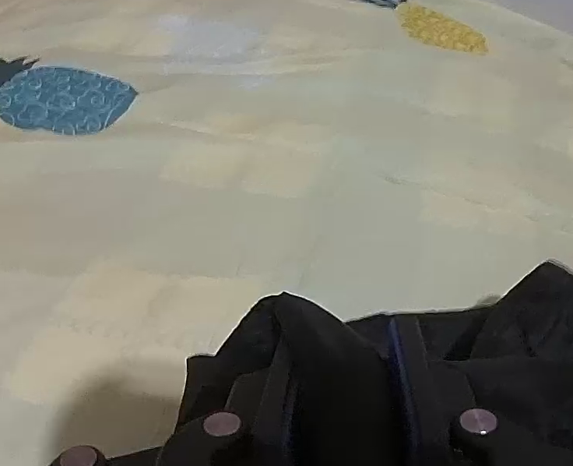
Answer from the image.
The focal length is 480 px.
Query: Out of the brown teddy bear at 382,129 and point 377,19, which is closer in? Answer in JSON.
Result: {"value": null}
Query: At which pixel can you see a yellow pineapple-print bed, and how far away, in meters? Answer in JSON.
Result: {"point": [282, 159], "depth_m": 0.313}
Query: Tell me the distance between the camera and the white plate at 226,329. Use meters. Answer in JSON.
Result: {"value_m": null}
